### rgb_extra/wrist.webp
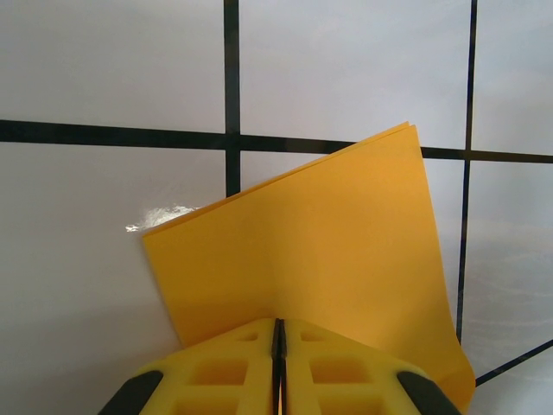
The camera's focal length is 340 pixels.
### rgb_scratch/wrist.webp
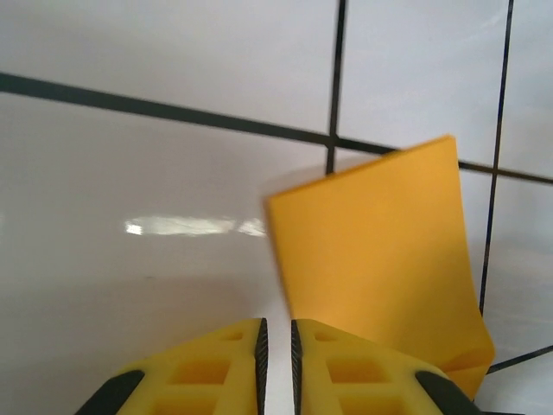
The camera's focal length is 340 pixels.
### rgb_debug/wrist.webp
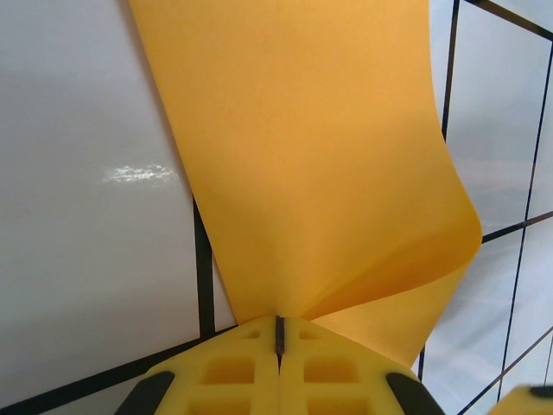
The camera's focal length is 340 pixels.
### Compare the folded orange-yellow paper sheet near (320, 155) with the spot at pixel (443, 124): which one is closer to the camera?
the folded orange-yellow paper sheet near (320, 155)

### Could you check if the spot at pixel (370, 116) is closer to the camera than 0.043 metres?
no

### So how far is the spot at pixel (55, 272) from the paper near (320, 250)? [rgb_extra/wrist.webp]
0.066 metres

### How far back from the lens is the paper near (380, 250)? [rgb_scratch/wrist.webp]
0.128 metres

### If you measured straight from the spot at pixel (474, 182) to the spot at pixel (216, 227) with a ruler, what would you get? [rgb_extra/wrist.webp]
0.111 metres

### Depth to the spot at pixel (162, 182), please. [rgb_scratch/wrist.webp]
0.088 metres

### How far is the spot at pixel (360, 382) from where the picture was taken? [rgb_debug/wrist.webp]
0.062 metres

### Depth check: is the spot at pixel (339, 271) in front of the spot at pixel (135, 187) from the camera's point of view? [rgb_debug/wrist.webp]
no

